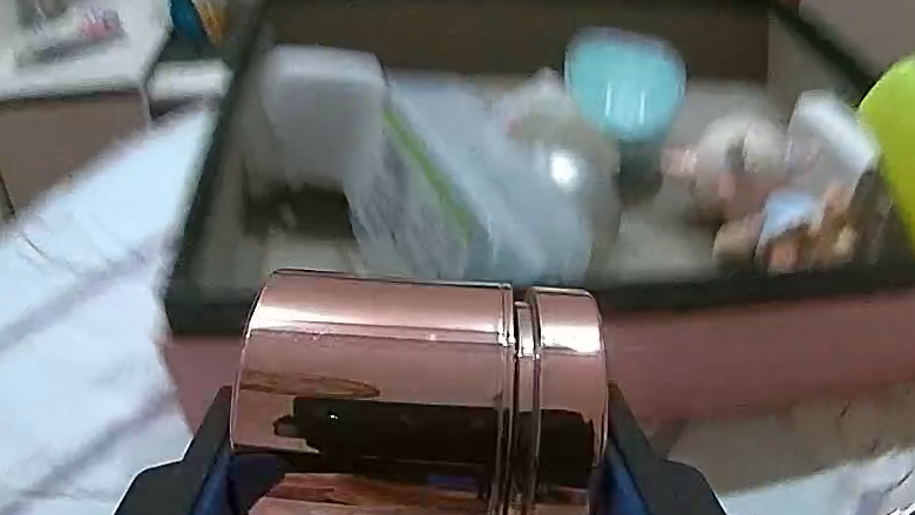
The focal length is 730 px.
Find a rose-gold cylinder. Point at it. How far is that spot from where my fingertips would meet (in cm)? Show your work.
Where the fingertips would meet: at (409, 404), depth ≈ 13.1 cm
Rose-gold cylinder: at (425, 419), depth ≈ 9.2 cm
Ahead = object depth − fingertip depth = 9.2 − 13.1 = -3.9 cm
Right of the fingertips ≈ 0.2 cm
Down from the fingertips ≈ -0.8 cm
Total distance = √(ahead² + right² + down²) = √((-3.9)² + 0.2² + (-0.8)²) = 4.0 cm
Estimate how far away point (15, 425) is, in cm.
19.2
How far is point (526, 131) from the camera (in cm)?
23.6
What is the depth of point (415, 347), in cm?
9.7
